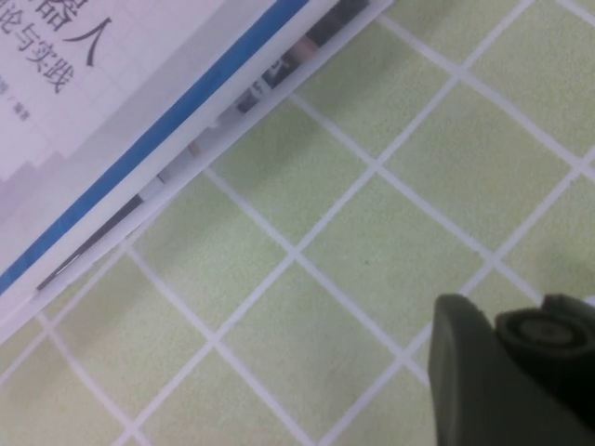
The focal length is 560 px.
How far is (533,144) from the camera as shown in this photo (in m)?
0.18

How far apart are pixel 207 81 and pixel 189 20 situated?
0.02 meters

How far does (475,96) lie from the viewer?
185mm

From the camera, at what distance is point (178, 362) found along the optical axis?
0.622 feet

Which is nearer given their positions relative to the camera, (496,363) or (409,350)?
(496,363)

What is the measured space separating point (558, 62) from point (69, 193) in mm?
162

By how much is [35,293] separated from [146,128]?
7.6 cm

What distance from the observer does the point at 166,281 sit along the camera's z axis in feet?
0.65

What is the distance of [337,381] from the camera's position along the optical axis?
17.6 centimetres

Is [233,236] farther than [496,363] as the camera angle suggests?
Yes

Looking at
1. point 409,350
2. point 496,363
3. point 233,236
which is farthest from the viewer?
point 233,236

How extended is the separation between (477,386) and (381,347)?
103mm

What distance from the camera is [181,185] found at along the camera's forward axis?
0.20 m

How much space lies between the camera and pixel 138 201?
20.3 cm

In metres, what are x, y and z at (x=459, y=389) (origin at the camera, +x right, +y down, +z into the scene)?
(0.022, 0.021, 0.072)

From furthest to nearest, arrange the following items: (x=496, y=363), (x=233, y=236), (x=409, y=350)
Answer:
(x=233, y=236) > (x=409, y=350) > (x=496, y=363)

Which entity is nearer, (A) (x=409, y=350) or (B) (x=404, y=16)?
(A) (x=409, y=350)

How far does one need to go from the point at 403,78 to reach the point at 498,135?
37mm

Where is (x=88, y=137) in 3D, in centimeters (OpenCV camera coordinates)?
(-6.2, -2.8, 17.5)

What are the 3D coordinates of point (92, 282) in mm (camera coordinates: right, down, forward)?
(-71, 19, 203)

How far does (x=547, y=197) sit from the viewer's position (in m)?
0.17

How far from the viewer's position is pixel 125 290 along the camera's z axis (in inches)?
7.85

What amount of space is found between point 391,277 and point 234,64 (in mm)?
84
